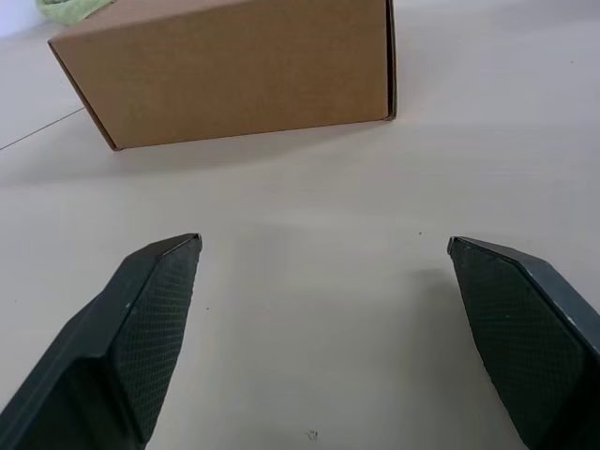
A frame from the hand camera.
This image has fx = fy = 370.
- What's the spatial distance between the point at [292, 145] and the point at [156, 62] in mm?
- approximately 73 mm
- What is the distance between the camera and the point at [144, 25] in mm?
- approximately 159 mm
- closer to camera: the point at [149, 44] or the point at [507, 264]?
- the point at [507, 264]
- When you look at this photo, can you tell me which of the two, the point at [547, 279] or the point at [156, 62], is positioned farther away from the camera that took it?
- the point at [156, 62]
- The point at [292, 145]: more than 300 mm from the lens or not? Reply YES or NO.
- NO
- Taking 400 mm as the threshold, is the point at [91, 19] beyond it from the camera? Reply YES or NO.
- NO
